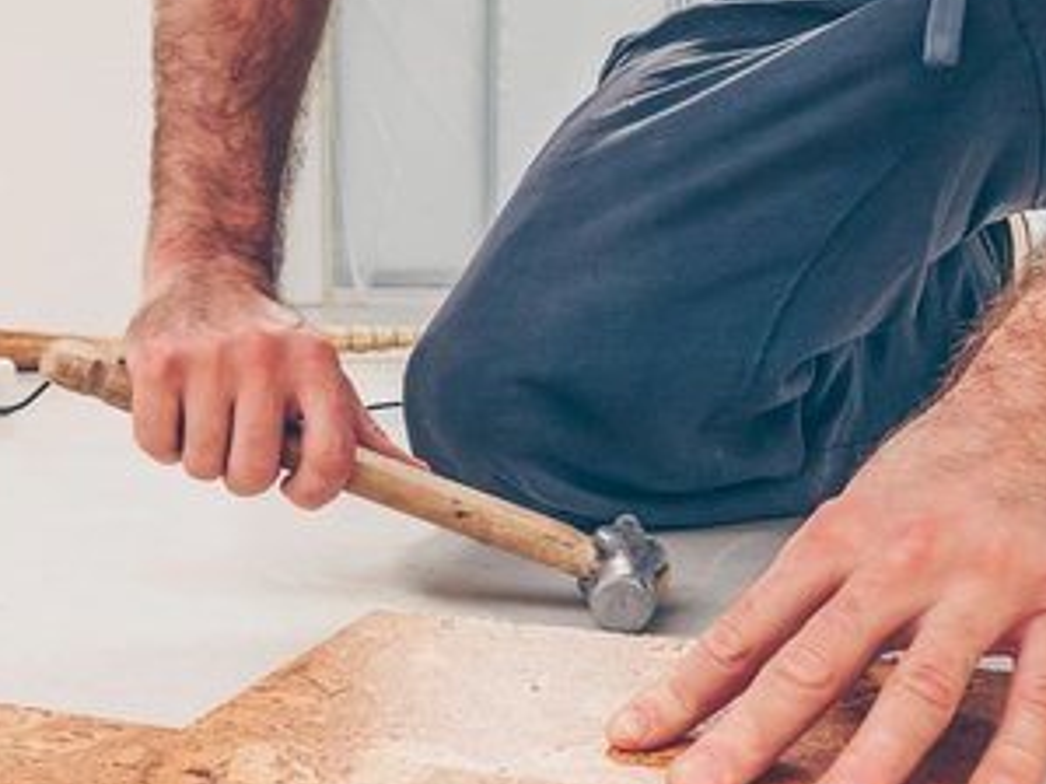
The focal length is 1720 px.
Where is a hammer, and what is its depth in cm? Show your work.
Position in the image: (439, 502)
Endpoints: (40, 355), (662, 586)
Apparent span = sqrt((662 - 40)**2 + (586 - 355)**2) = 664 px
Real span ~ 27.0 cm
Depth = focal length * real span / apparent span = 1720 * 27.0 / 664 = 69.9 cm
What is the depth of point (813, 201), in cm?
81.6
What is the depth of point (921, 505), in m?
0.48
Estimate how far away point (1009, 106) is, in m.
0.79
